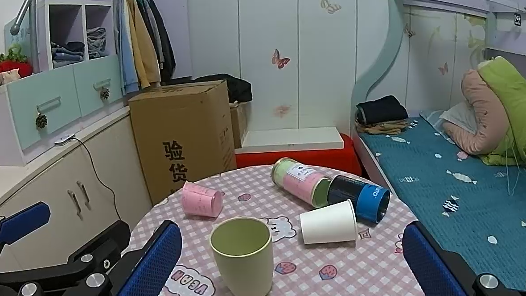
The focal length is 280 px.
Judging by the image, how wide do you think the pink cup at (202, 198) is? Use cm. roughly 8.3 cm
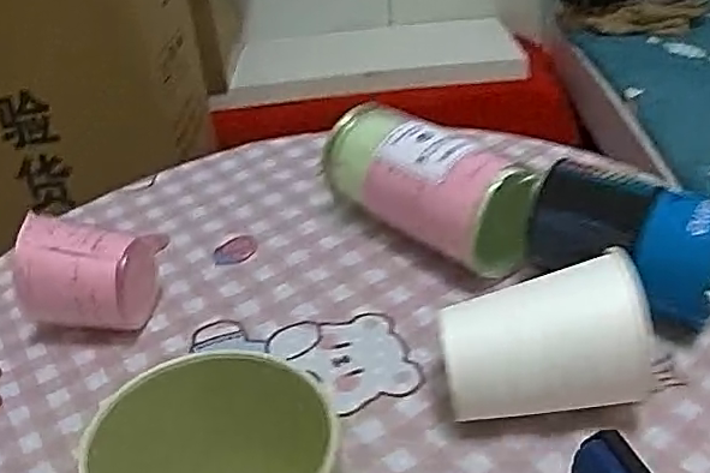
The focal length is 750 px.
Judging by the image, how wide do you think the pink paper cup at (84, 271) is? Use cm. roughly 6.2 cm
